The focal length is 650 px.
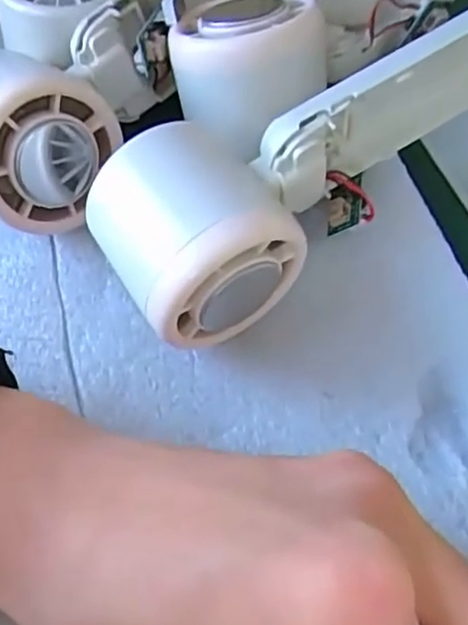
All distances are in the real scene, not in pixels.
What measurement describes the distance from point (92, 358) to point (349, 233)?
0.105m

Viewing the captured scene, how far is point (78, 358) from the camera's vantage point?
22.4cm

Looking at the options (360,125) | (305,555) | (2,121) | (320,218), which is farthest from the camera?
(320,218)

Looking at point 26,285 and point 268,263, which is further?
point 26,285

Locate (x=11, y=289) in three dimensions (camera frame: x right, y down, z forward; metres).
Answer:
(-0.082, -0.009, 0.237)

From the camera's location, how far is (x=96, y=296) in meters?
0.238

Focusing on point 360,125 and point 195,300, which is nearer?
point 195,300

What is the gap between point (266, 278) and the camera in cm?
20.8

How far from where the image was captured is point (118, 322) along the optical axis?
0.232m

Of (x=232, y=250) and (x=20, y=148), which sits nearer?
(x=232, y=250)

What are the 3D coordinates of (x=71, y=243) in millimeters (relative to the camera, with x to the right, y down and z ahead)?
(-62, -26, 246)

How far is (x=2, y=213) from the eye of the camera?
228 mm

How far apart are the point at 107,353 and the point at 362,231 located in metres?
0.103

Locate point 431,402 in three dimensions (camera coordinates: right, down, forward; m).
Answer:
(0.066, 0.031, 0.221)

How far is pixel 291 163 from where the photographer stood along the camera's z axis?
211 mm

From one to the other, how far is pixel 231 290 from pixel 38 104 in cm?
9.1

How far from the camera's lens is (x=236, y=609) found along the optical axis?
12.1 cm

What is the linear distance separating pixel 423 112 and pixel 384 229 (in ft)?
0.147

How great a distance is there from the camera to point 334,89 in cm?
21.2

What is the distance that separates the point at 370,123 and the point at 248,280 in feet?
0.264

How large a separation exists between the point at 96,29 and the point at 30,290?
0.322ft

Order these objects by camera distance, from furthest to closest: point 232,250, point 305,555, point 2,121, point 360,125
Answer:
point 360,125 > point 2,121 > point 232,250 > point 305,555

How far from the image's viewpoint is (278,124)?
0.708ft
